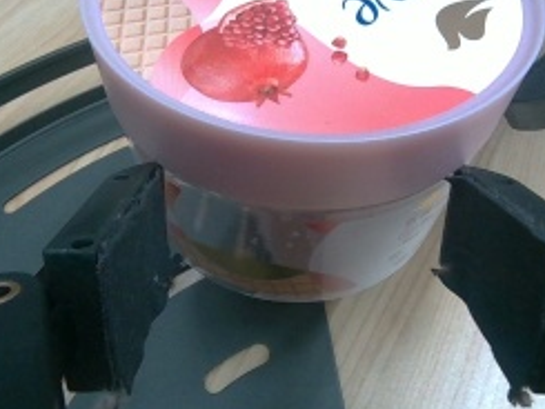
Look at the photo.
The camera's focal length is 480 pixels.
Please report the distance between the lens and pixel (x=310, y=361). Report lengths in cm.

approximately 17.3 centimeters

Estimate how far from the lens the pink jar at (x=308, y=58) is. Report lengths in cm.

approximately 7.7 centimeters

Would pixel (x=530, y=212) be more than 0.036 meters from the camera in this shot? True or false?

true

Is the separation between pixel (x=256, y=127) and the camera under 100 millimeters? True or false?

true

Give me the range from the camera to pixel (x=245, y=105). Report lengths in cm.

approximately 7.2 centimeters

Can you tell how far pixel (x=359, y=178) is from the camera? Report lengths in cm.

approximately 7.3 centimeters

